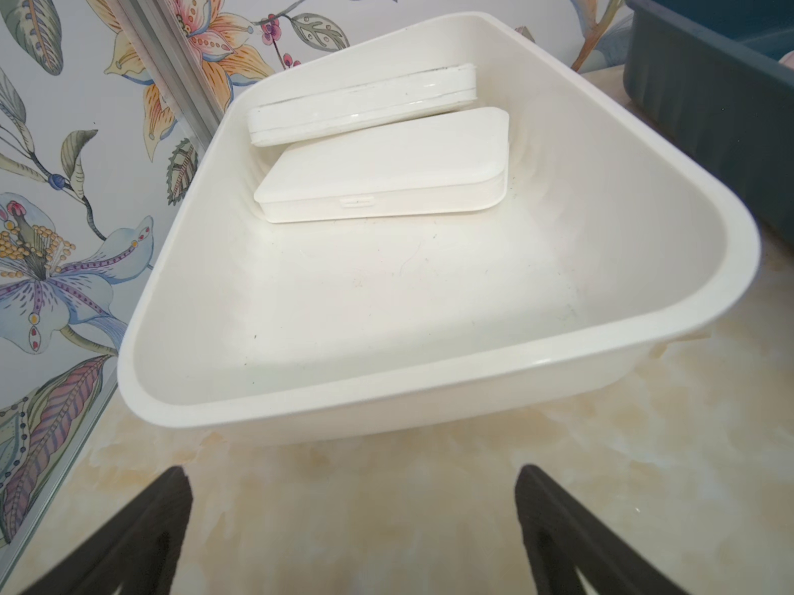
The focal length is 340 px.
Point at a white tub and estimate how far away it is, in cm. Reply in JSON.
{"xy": [343, 328], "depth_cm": 21.1}
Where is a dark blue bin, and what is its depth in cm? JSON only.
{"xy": [753, 118], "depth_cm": 16.2}
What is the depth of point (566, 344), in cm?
9.9
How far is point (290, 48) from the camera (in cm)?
39.0
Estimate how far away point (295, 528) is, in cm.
15.3
